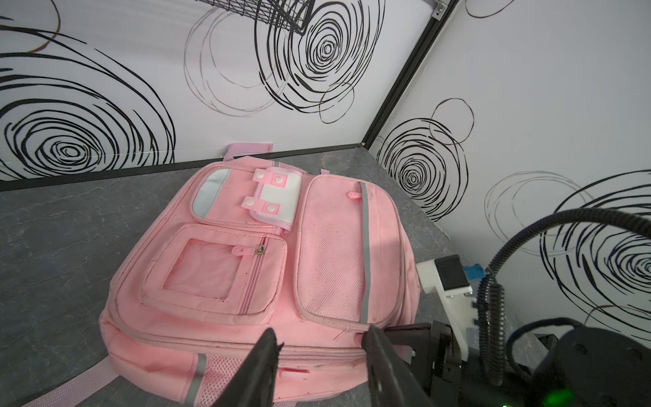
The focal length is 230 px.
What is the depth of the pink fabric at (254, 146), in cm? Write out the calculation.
Real size ~ 12.0 cm
Edge pixels: (225, 153), (272, 143)
Size in pixels = sqrt((272 - 225)**2 + (153 - 143)**2) = 48 px
Distance = focal length * real size / size in pixels = 230 * 12.0 / 48 = 57.5 cm
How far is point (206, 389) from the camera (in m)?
0.233
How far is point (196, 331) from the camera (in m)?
0.238
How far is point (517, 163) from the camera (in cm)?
55.3
